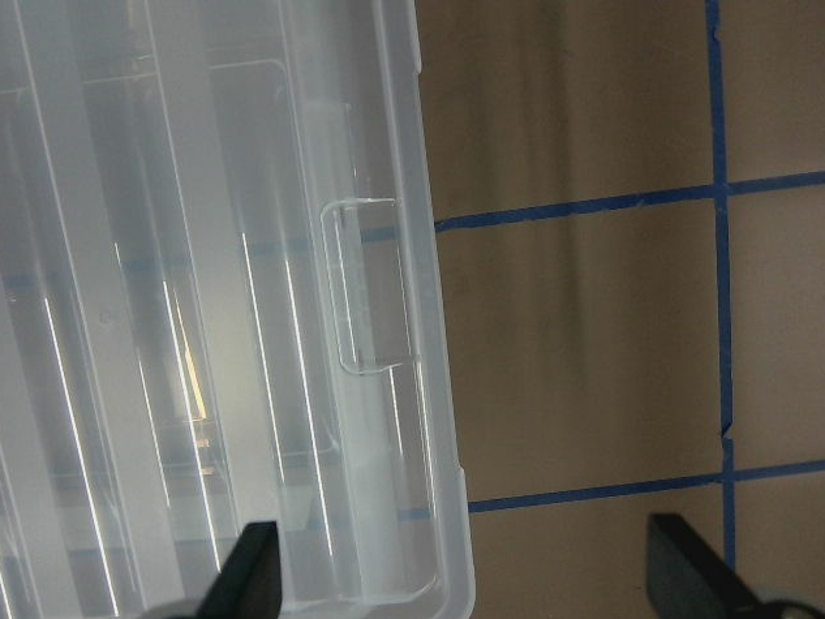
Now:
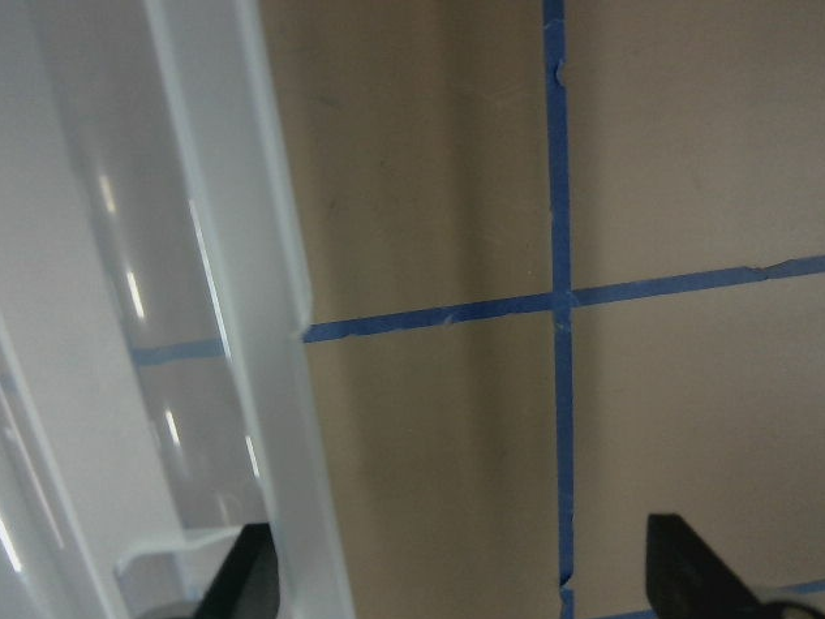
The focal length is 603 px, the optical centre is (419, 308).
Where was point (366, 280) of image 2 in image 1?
[585, 174]
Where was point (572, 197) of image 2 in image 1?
[726, 115]
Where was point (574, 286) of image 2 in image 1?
[729, 179]
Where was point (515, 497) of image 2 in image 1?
[686, 350]
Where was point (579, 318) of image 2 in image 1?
[733, 204]
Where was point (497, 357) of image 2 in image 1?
[673, 233]
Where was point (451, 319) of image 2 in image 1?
[642, 203]
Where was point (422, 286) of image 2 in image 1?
[623, 178]
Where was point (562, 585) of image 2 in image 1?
[723, 434]
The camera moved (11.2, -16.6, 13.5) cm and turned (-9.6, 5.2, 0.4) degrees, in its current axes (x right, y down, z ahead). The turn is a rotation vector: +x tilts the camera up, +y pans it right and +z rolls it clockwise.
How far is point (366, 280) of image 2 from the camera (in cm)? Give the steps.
Same point in image 1: (585, 174)
Lens distortion: small
Corrected for the turn = (585, 174) rotated by (9.6, -5.2, -0.4) degrees = (533, 66)
Parallax in y = 66 - 280 = -214 px
Pixels from centre = 66 - 308 = -242 px
Depth = (focal length * move down - pixels from centre * move ahead) / parallax = (603 * (-16.6) - (-242) * 13.5) / (-214) = (-10009.8 - (-3267)) / (-214) = -6742.8 / (-214) = 31.5 cm
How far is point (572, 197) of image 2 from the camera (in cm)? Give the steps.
Same point in image 1: (726, 115)
Lens distortion: small
Corrected for the turn = (726, 115) rotated by (9.6, -5.2, -0.4) degrees = (677, 5)
Parallax in y = 5 - 197 = -192 px
Pixels from centre = 5 - 308 = -303 px
Depth = (focal length * move down - pixels from centre * move ahead) / parallax = (603 * (-16.6) - (-303) * 13.5) / (-192) = (-10009.8 - (-4090.5)) / (-192) = -5919.3 / (-192) = 30.8 cm
